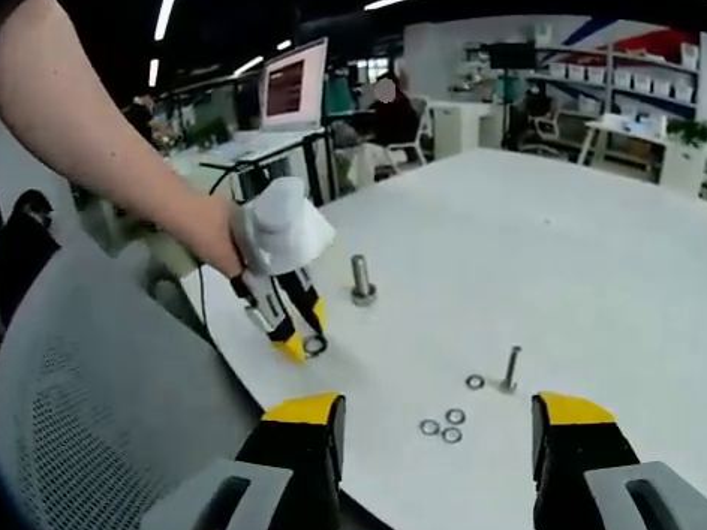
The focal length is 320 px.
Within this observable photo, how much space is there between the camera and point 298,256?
0.864ft

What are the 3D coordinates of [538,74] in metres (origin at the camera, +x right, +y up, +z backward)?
(2.999, 3.360, -4.041)

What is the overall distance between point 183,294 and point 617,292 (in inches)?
29.22

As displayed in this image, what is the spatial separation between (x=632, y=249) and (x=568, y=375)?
14.18 inches

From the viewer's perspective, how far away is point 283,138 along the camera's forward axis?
0.770 meters

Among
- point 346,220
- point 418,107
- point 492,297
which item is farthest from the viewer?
point 418,107

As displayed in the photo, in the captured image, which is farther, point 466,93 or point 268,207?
point 466,93

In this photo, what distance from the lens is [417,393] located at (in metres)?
0.294

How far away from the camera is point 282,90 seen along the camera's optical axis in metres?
0.845

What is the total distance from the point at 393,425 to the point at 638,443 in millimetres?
240

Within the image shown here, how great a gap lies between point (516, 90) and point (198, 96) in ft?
17.376

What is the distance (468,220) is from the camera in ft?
1.978

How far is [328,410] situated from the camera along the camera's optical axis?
0.309 feet

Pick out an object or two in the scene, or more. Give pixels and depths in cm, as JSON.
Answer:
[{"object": "stud", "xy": [361, 279], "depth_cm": 41.5}]

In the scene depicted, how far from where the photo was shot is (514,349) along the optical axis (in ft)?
0.795

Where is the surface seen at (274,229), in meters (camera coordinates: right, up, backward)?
(-0.061, 0.026, -0.238)

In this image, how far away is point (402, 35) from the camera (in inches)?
211.65

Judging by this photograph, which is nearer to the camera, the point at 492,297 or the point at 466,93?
the point at 492,297
